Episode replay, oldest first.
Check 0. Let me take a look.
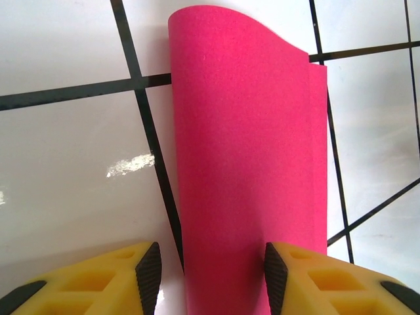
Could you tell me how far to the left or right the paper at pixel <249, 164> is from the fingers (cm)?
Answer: 1.3 centimetres right
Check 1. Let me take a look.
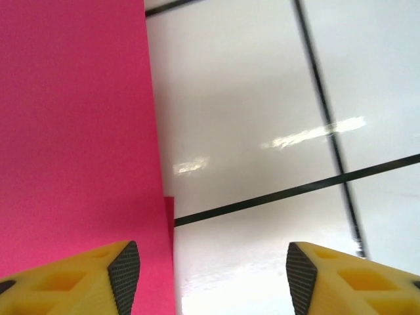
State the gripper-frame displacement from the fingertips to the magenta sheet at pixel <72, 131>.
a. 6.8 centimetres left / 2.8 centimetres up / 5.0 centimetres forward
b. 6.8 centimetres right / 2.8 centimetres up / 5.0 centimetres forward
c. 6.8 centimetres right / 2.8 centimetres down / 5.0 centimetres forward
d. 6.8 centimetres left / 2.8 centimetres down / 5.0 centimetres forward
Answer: a.
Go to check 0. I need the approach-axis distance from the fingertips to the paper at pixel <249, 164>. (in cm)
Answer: 1.5 centimetres
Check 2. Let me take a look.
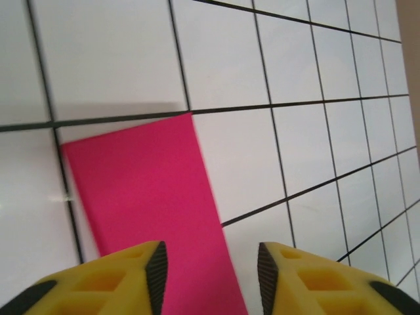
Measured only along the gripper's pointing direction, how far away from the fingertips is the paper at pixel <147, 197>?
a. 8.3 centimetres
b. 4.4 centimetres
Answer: a.
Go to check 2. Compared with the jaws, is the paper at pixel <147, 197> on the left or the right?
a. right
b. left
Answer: b.
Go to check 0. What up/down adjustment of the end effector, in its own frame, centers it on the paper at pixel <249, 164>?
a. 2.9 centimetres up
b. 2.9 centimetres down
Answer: a.
